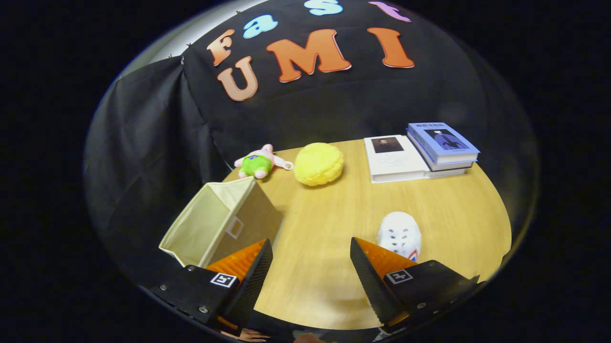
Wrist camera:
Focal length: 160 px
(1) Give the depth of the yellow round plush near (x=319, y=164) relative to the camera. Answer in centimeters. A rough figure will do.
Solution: 45
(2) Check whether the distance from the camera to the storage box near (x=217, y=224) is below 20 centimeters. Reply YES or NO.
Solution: NO.
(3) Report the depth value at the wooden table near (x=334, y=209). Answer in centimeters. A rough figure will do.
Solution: 41
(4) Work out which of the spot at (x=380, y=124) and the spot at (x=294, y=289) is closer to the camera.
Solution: spot at (x=294, y=289)
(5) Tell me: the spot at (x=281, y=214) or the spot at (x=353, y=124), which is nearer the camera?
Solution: spot at (x=281, y=214)
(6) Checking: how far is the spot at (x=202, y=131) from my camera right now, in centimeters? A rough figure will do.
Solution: 94
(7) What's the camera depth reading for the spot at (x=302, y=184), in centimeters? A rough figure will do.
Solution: 55
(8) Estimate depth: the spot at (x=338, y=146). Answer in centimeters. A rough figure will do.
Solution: 75
